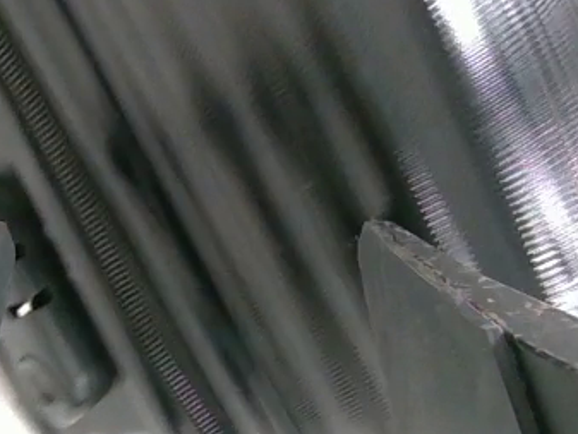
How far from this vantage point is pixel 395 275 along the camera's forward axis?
12.8 cm

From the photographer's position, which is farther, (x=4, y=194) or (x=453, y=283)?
(x=4, y=194)

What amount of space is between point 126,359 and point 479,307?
11.8 cm

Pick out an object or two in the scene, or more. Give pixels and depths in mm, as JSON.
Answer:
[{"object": "blurred luggage", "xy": [222, 83], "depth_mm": 150}]

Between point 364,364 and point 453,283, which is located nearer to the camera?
point 453,283

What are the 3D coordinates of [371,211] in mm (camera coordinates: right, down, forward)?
(18, -1, 155)

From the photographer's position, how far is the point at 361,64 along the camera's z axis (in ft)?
0.472

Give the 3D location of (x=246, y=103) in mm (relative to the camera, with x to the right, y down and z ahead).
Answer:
(-10, -26, 150)

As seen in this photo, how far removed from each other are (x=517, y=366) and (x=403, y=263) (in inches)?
1.67

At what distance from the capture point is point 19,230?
178 millimetres

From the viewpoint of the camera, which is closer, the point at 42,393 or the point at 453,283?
the point at 453,283

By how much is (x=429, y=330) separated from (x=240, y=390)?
3.50 inches

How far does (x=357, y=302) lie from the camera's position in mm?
165

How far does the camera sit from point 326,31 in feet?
0.466

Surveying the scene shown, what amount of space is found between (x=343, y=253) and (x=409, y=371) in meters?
0.044

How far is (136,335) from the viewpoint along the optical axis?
0.597 feet

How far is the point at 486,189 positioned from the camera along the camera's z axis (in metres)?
0.154

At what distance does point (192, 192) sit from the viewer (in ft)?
0.534
